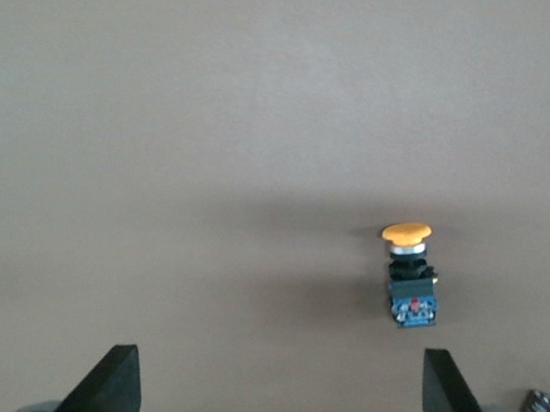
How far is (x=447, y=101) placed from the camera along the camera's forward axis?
384 mm

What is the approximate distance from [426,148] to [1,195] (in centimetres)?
37.3

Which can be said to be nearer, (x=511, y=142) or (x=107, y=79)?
(x=511, y=142)

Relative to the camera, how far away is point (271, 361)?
1.434 ft

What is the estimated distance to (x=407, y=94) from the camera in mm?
388

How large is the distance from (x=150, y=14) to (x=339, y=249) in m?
0.254

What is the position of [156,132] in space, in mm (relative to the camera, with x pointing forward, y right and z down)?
(423, -100, -63)

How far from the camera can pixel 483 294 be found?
1.321 ft

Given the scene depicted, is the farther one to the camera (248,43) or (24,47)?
(24,47)

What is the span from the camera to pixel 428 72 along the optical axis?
383mm

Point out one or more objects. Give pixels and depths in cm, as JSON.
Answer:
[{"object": "button", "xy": [408, 276], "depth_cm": 39.0}]

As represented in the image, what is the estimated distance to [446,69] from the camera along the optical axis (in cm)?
38.1

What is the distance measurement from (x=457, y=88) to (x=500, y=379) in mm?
253

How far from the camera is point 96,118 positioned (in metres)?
0.429

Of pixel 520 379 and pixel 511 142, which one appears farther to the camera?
pixel 520 379

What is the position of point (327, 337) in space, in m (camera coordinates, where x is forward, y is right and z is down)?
(0.427, 0.047, 0.114)

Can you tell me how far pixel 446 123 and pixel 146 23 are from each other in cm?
26.3

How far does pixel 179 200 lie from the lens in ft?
1.406
